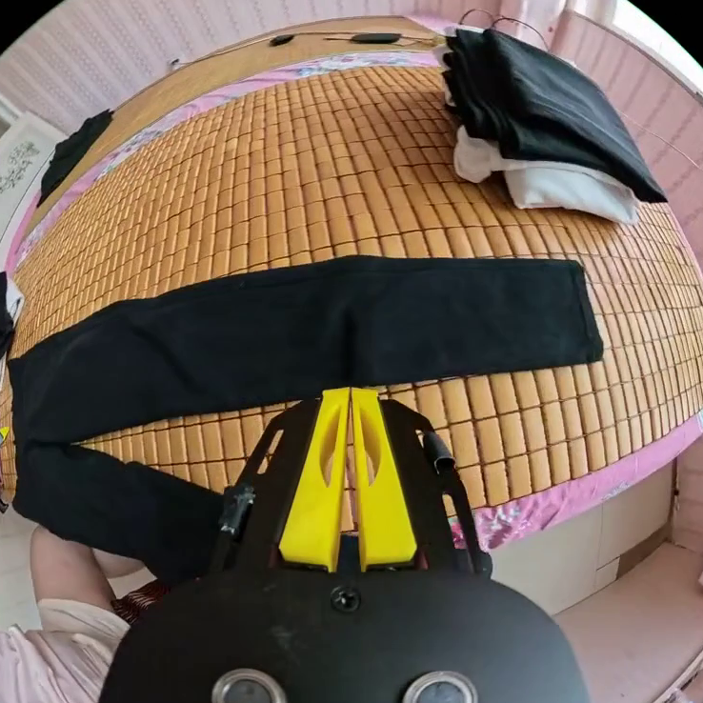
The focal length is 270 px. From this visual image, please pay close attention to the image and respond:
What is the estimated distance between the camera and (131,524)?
22.2 centimetres

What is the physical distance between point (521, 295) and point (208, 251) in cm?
37.3

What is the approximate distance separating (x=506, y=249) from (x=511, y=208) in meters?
0.07

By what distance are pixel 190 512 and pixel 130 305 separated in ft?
0.94

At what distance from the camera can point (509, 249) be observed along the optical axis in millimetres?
266

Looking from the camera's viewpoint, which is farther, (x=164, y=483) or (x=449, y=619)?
(x=164, y=483)

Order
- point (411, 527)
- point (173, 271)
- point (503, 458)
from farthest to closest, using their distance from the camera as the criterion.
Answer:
point (173, 271)
point (503, 458)
point (411, 527)

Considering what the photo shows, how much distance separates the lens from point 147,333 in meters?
0.28

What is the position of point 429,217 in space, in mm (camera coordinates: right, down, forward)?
(88, -155, 286)

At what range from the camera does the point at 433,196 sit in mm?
295

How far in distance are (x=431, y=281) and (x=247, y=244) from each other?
220 mm

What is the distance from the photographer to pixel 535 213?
275 millimetres

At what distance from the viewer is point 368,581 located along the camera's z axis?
0.134 feet

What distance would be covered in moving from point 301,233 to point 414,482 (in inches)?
11.69

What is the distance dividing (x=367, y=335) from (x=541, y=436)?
19.7 cm

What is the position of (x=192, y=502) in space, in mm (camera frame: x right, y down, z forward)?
(-169, 153, 224)

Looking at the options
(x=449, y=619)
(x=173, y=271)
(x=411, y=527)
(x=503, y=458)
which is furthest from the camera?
(x=173, y=271)

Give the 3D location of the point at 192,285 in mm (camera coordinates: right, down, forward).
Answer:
(-192, -86, 294)

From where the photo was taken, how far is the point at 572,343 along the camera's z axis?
0.757 feet

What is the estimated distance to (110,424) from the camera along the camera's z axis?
0.26 m

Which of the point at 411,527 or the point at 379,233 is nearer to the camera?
the point at 411,527

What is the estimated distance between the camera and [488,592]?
1.44 inches

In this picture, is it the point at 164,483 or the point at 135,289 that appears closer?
the point at 164,483
